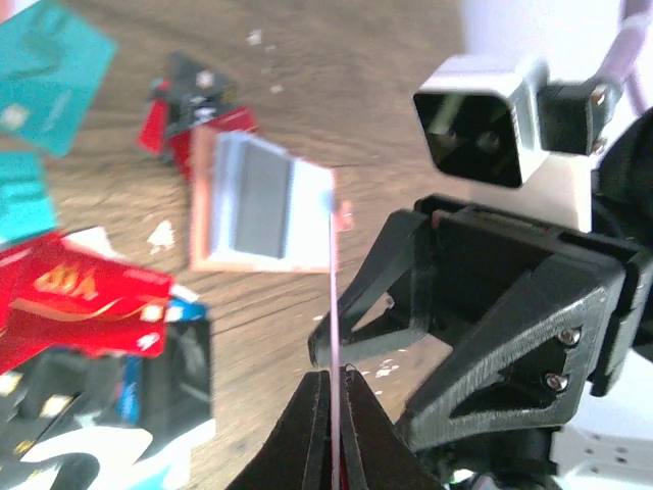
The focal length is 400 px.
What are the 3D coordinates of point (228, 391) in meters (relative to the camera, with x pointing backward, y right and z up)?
(-0.302, -0.078, -0.108)

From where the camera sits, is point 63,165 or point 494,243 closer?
point 494,243

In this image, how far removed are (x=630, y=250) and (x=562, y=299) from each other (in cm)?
3.8

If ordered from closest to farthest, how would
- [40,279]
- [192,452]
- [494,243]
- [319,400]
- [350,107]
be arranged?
[319,400] < [494,243] < [40,279] < [192,452] < [350,107]

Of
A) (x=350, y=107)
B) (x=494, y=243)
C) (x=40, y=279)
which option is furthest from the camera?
(x=350, y=107)

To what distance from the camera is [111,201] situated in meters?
0.248

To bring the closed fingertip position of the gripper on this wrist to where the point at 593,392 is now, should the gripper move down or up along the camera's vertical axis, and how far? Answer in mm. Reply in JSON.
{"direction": "down", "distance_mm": 24}

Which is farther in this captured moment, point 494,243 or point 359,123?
point 359,123

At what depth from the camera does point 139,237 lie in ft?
0.850

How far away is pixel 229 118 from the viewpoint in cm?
31.8

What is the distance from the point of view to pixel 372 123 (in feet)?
1.553

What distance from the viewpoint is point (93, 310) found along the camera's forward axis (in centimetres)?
23.1

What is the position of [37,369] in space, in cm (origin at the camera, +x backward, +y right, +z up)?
(-20.7, -15.4, -6.3)

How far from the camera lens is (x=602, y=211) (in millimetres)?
188

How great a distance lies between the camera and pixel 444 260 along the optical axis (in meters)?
0.184

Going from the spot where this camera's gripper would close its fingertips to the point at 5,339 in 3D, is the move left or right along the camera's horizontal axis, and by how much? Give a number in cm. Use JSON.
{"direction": "left", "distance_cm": 16.3}

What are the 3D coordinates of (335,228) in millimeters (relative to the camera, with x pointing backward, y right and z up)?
(-408, 4, 21)

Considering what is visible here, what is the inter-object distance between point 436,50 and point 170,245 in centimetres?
53.4

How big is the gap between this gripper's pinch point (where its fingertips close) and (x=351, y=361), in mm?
79

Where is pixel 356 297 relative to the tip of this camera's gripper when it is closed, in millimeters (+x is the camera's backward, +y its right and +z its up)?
(-69, 10, 15)

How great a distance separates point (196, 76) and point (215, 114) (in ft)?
0.100

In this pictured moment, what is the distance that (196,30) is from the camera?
302 millimetres

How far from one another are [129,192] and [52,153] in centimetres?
4.6

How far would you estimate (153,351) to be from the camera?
0.257 meters

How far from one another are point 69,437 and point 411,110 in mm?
507

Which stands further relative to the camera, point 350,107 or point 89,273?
point 350,107

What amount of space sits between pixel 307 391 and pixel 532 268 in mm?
107
